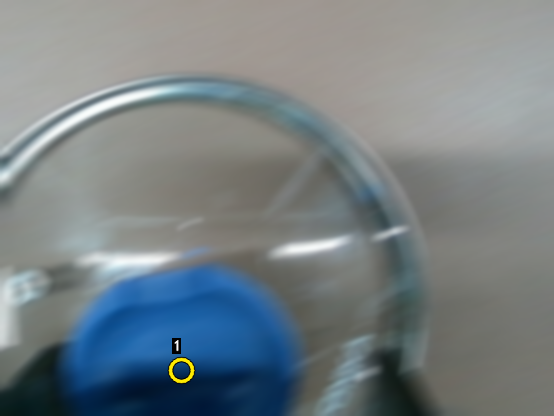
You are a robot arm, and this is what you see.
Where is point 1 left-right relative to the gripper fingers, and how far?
0.3 inches left

